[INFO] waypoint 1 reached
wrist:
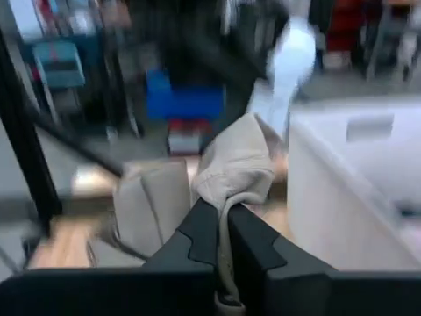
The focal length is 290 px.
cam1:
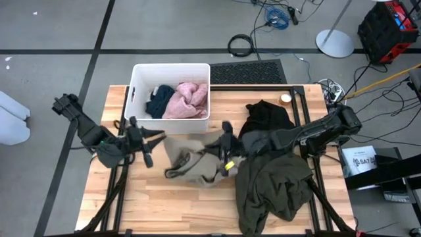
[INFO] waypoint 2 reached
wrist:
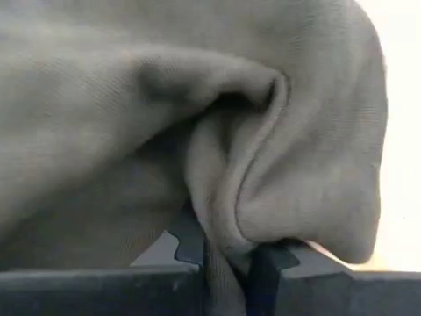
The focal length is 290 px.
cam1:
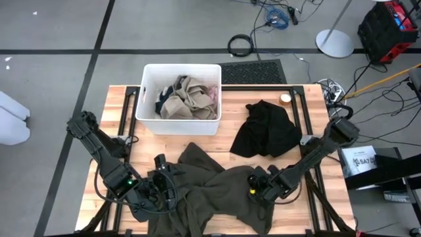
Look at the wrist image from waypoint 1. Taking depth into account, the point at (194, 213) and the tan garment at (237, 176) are 2.3 centimetres apart.
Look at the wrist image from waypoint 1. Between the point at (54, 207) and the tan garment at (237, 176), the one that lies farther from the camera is the point at (54, 207).
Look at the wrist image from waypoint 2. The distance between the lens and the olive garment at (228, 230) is 7.7 centimetres.
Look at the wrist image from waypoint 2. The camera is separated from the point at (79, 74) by 9.6 centimetres.
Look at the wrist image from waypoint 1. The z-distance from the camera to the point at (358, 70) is 435.4 centimetres.
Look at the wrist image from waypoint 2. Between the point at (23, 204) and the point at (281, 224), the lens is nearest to the point at (281, 224).
